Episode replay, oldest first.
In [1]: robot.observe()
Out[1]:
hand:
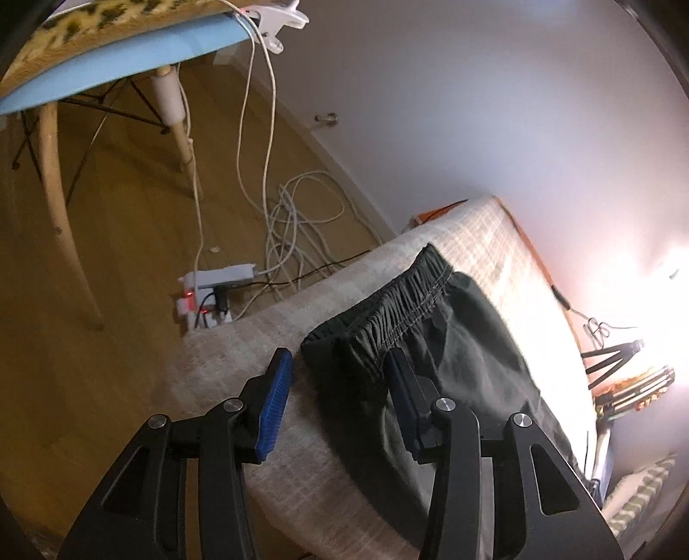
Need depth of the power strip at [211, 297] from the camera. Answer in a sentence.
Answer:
The z-distance from the camera to the power strip at [211, 297] is 16.1 inches.
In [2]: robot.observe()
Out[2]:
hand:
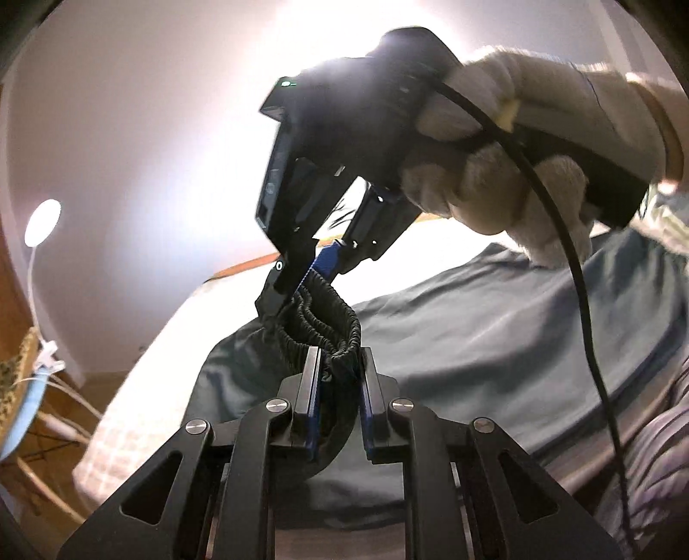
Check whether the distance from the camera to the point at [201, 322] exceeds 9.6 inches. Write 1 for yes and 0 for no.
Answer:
1
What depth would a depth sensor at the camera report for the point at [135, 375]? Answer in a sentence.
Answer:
The point at [135, 375] sits 11.8 inches from the camera.
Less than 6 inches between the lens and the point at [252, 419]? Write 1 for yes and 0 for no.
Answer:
1
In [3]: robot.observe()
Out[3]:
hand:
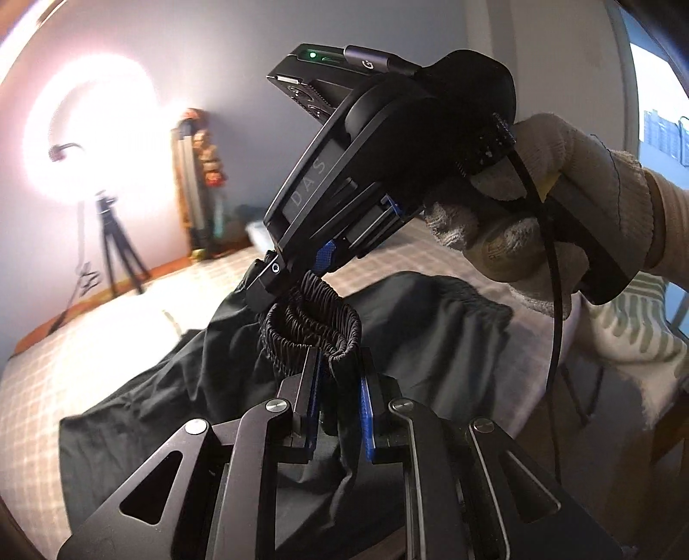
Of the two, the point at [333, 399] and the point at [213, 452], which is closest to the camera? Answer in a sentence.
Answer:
In this photo, of the point at [333, 399] and the point at [213, 452], the one closer to the camera is the point at [213, 452].
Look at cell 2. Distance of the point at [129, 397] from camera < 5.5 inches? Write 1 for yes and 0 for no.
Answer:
0
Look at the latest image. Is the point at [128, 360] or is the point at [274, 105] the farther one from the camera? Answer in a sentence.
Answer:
Of the pair the point at [128, 360] and the point at [274, 105], the one farther out is the point at [274, 105].
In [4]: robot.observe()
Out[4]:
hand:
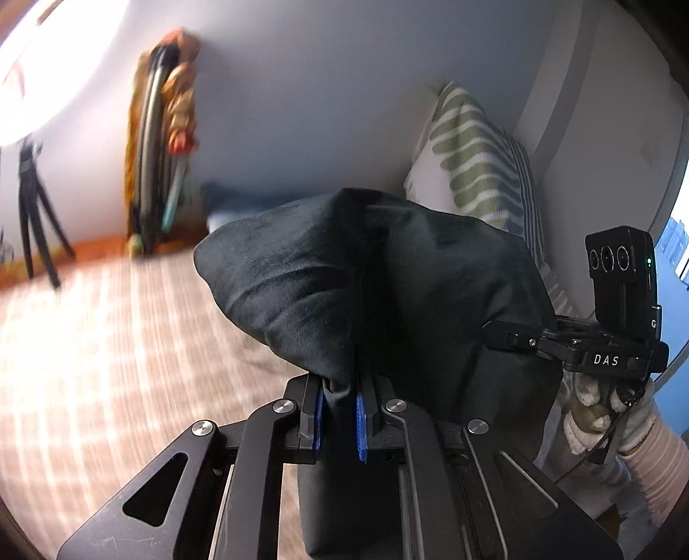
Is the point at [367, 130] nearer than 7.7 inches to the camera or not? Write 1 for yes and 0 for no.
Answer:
0
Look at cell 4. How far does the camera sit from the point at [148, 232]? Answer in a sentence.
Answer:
The point at [148, 232] appears at a camera distance of 10.6 inches.
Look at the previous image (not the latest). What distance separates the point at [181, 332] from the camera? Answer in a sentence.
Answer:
Seen from the camera, the point at [181, 332] lies at a depth of 12.7 inches.
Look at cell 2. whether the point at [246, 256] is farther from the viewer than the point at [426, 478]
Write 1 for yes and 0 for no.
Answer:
1
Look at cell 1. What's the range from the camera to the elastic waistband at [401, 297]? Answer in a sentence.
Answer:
The picture puts the elastic waistband at [401, 297] at a depth of 5.5 inches.
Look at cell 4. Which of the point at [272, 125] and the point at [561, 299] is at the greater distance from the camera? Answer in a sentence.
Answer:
Comparing the point at [272, 125] with the point at [561, 299], the object at greater depth is the point at [561, 299].
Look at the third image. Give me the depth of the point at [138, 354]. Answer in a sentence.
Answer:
The z-distance from the camera to the point at [138, 354] is 11.0 inches.
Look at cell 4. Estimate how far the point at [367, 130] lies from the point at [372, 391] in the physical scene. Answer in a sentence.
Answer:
The Euclidean distance from the point at [372, 391] to the point at [367, 130] measures 18.8 inches.
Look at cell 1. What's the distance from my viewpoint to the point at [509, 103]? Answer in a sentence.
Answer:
Relative to the camera, the point at [509, 103] sits at a depth of 15.2 inches.
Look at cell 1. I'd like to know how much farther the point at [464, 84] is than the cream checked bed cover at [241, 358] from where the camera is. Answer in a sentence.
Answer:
From the camera, the point at [464, 84] is more distant than the cream checked bed cover at [241, 358] by 12.4 inches.
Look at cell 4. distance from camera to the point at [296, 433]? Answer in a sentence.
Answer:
From the lens, the point at [296, 433] is about 2.8 inches away.
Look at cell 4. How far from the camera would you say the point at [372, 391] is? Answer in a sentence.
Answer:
Seen from the camera, the point at [372, 391] lies at a depth of 3.4 inches.
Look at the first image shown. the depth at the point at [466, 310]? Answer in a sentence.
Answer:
The camera is separated from the point at [466, 310] by 6.8 inches.
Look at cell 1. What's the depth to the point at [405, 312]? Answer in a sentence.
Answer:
Looking through the camera, the point at [405, 312] is about 5.4 inches away.
